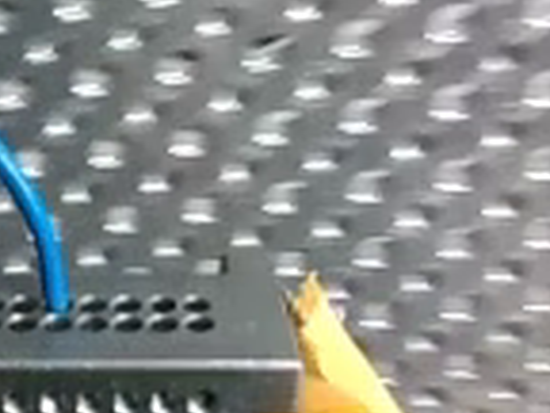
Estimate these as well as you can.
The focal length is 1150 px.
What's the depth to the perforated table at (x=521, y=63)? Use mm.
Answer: 268 mm.
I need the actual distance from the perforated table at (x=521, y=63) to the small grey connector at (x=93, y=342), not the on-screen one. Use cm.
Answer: 17.4 cm.
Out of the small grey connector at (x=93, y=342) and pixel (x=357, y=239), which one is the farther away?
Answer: Pixel (x=357, y=239).
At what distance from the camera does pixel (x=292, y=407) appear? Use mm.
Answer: 118 mm.
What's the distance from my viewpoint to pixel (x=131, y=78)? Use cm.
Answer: 26.5 cm.
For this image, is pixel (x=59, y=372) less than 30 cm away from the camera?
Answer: Yes.
